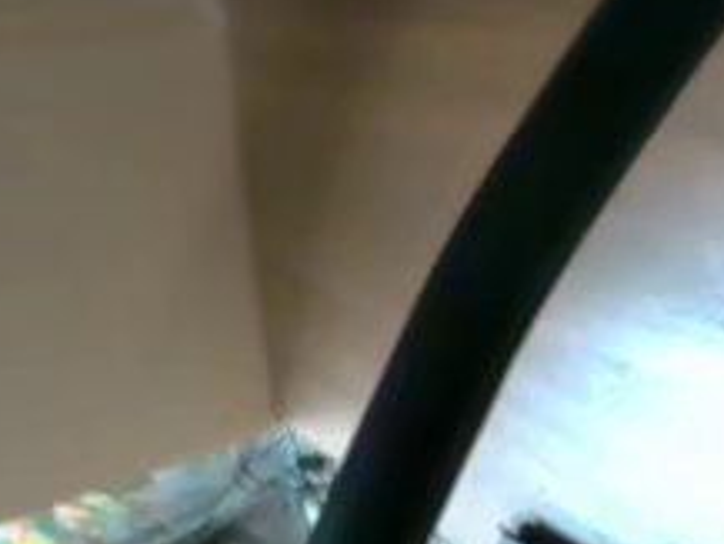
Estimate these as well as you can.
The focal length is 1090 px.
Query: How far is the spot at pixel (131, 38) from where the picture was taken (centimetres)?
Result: 84.3 cm
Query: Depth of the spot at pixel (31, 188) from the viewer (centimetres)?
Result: 81.4 cm
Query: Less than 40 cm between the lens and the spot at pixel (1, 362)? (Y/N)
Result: N
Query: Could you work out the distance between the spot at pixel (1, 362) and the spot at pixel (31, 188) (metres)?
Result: 0.138 m
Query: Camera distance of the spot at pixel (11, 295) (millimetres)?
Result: 819 mm
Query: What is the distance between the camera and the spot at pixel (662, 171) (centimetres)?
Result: 55.1 cm
